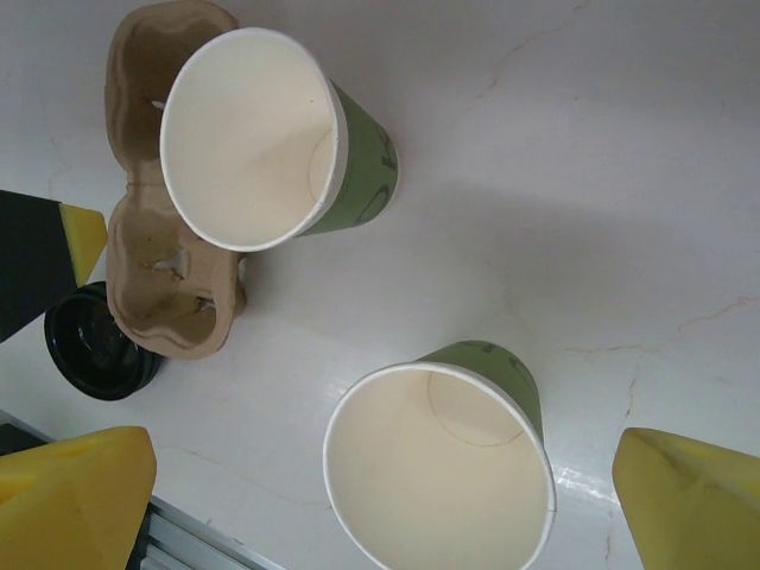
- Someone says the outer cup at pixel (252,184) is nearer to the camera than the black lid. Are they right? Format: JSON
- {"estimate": "yes"}
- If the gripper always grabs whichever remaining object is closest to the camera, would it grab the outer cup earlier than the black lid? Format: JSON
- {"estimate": "yes"}
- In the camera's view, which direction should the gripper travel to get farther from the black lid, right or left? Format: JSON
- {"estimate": "right"}
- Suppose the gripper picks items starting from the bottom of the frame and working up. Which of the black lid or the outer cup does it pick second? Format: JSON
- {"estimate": "the outer cup"}
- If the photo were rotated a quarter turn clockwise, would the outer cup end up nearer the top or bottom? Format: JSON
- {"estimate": "top"}
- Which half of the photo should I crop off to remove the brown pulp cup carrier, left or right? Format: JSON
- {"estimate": "left"}
